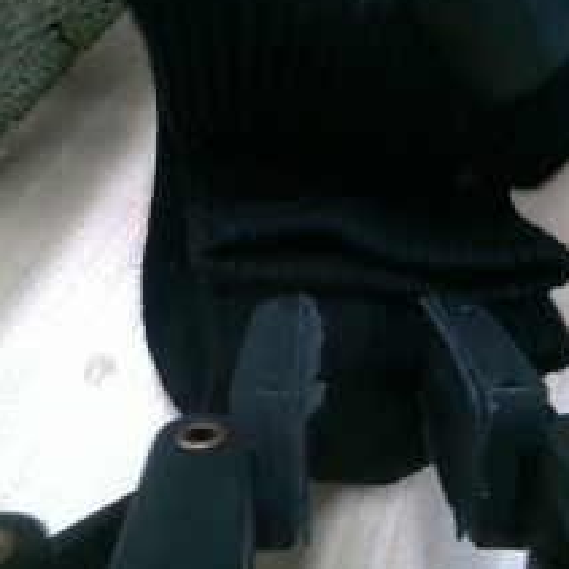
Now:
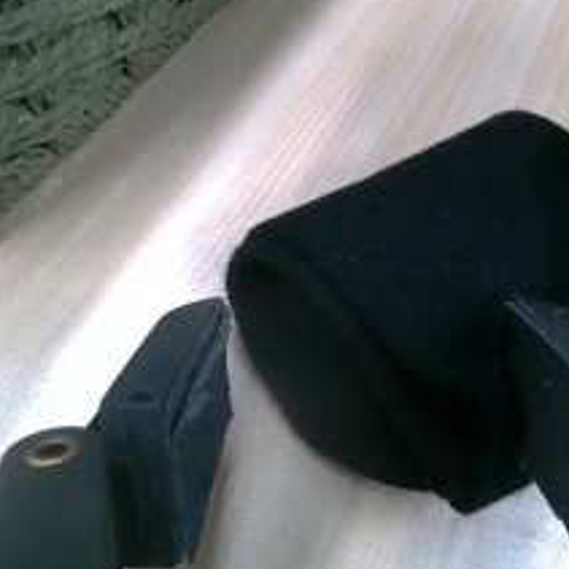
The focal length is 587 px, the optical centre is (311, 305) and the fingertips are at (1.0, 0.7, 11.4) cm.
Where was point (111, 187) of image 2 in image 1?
[57, 152]
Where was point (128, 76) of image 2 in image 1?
[65, 44]
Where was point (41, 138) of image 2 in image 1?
out of view
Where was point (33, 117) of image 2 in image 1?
out of view
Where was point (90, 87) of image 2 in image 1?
[23, 54]
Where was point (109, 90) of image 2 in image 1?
[46, 57]
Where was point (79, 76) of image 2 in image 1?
[9, 43]
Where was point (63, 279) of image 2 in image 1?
[12, 243]
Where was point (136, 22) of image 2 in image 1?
out of view
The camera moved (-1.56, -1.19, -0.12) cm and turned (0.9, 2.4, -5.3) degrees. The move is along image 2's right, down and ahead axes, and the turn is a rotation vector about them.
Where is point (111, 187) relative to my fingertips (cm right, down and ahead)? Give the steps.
Same point in image 1: (57, 152)
Lens distortion: small
Corrected for the turn = (57, 152) rotated by (-0.9, -2.4, 5.3) degrees = (44, 135)
Parallax in x = 44 − 111 = -67 px
Pixels from centre = 44 − 311 = -267 px
Depth = (focal length × move right − pixels from centre × move ahead) ÷ parallax = (587 × (-1.56) − (-267) × (-0.12)) ÷ (-67) = (-915.72 − 32.04) ÷ (-67) = -947.76 ÷ (-67) = 14.1 cm
Right of the camera = (x − centre x) × depth ÷ focal length = (111 − 311) × 14.1 ÷ 587 = -4.8 cm
Down from the camera = (y − centre y) × depth ÷ focal length = (187 − 305) × 14.1 ÷ 587 = -2.8 cm
From the fingertips = (right, down, depth) − fingertips = (-4.8, -2.8, 14.1) − (1.0, 0.7, 11.4) = (-5.8, -3.5, 2.7) cm
Would the fingertips close on that exact spot? no
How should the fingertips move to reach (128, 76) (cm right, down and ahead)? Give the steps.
Same point in image 1: (65, 44)
Lens distortion: small
Corrected for the turn = (65, 44) rotated by (-0.9, -2.4, 5.3) degrees = (63, 28)
Parallax in x = 63 − 128 = -65 px
Pixels from centre = 63 − 311 = -248 px
Depth = (focal length × move right − pixels from centre × move ahead) ÷ parallax = (587 × (-1.56) − (-248) × (-0.12)) ÷ (-65) = (-915.72 − 29.76) ÷ (-65) = -945.48 ÷ (-65) = 14.5 cm
Right of the camera = (x − centre x) × depth ÷ focal length = (128 − 311) × 14.5 ÷ 587 = -4.5 cm
Down from the camera = (y − centre y) × depth ÷ focal length = (76 − 305) × 14.5 ÷ 587 = -5.7 cm
From the fingertips = (right, down, depth) − fingertips = (-4.5, -5.7, 14.5) − (1.0, 0.7, 11.4) = (-5.5, -6.4, 3.1) cm
Would the fingertips close on that exact spot? no
